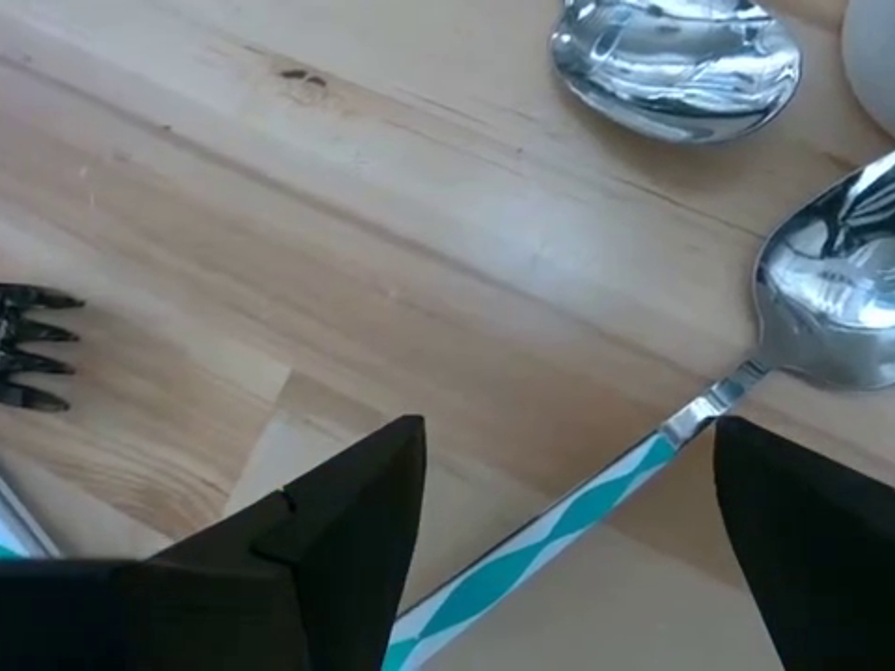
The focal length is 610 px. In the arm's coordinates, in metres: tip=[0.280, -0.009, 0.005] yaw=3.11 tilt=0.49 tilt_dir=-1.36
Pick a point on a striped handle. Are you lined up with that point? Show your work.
Striped handle: at (437, 621)
Where the gripper would land: (580, 434)
Gap right in the image ≈ -0.027 m
Gap up in the image ≈ -0.034 m
Image right, in the arm's axes = (cos(yaw), sin(yaw)) = (cos(3.11), sin(3.11)) = (-1.000, 0.032)
Image up, in the arm's axes = (-sin(yaw), cos(yaw)) = (-0.032, -1.000)
Move = gap right × image right + gap up × image up = -0.027 × (-1.000, 0.032) + (-0.034) × (-0.032, -1.000) = (0.028, 0.033) m
New position = tip + move = (0.280, -0.009) + (0.028, 0.033) = (0.308, 0.024) m
Distance to move = √(0.028² + 0.033²) = 0.043 m
Lined up (within 0.02 m)? 0.043 ≥ 0.02, so no
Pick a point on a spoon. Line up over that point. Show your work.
Spoon: at (681, 66)
Where the gripper would land: (580, 434)
Gap right in the image ≈ 0.020 m
Gap up in the image ≈ 0.071 m
Image right, in the arm's axes = (cos(yaw), sin(yaw)) = (cos(3.11), sin(3.11)) = (-1.000, 0.032)
Image up, in the arm's axes = (-sin(yaw), cos(yaw)) = (-0.032, -1.000)
Move = gap right × image right + gap up × image up = 0.020 × (-1.000, 0.032) + 0.071 × (-0.032, -1.000) = (-0.022, -0.070) m
New position = tip + move = (0.280, -0.009) + (-0.022, -0.070) = (0.258, -0.079) m
Distance to move = √((-0.022)² + (-0.070)²) = 0.073 m
Lined up before moving (within 0.02 m)? 0.073 ≥ 0.02, so no
